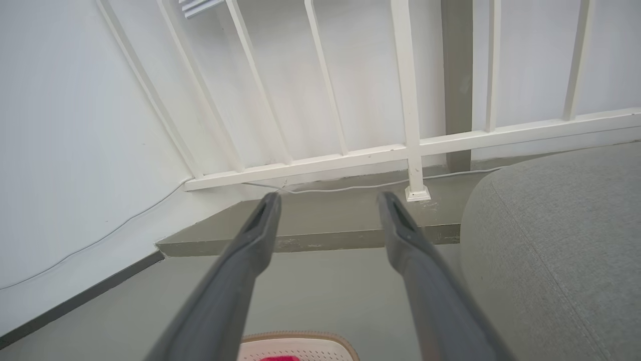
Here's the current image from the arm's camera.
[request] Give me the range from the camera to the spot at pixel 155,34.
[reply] 29.7 in
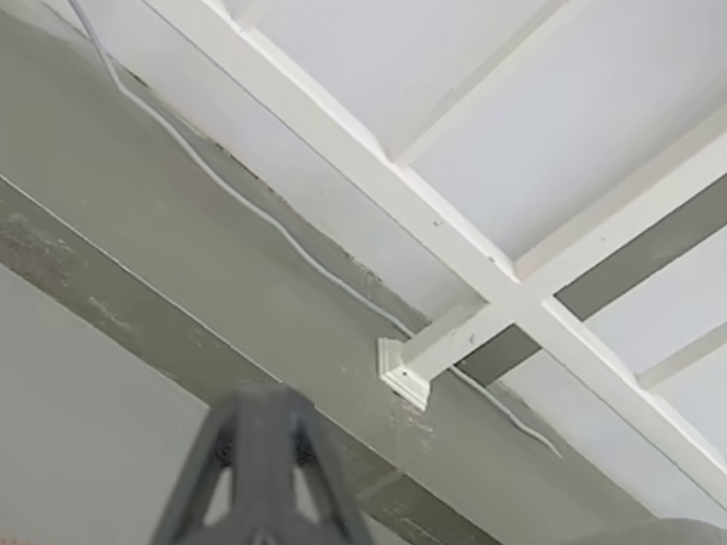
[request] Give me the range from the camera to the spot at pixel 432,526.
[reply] 35.5 in
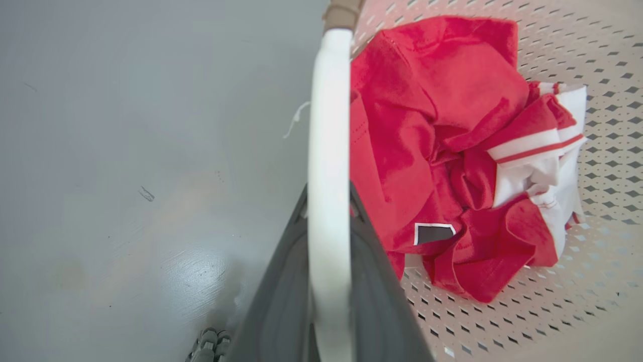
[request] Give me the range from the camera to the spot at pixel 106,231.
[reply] 12.5 in
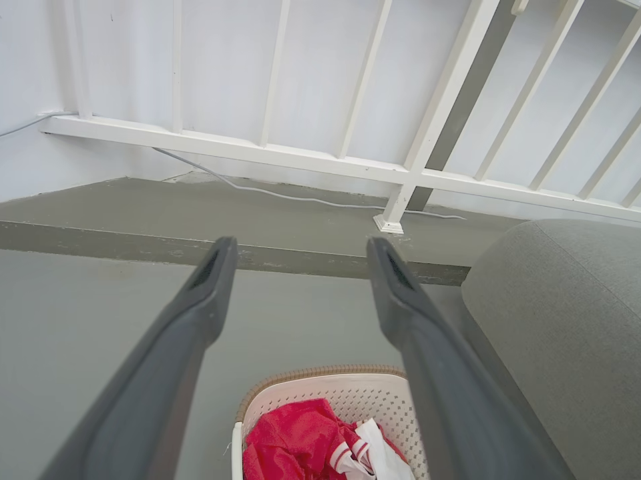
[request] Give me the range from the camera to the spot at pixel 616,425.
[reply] 16.7 in
